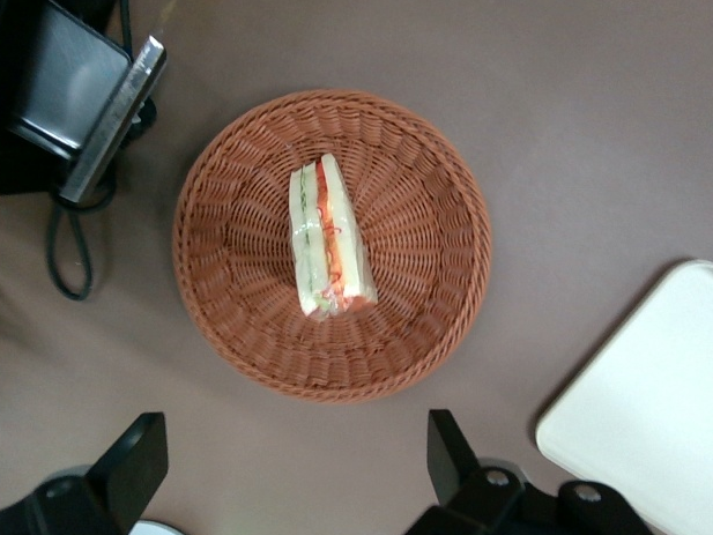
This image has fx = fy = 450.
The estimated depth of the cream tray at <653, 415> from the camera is 49 cm.
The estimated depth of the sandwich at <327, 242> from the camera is 37 cm.
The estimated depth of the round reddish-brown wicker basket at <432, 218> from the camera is 44 cm.
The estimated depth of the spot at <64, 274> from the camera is 49 cm.
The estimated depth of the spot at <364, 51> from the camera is 42 cm.
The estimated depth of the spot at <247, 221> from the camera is 45 cm.
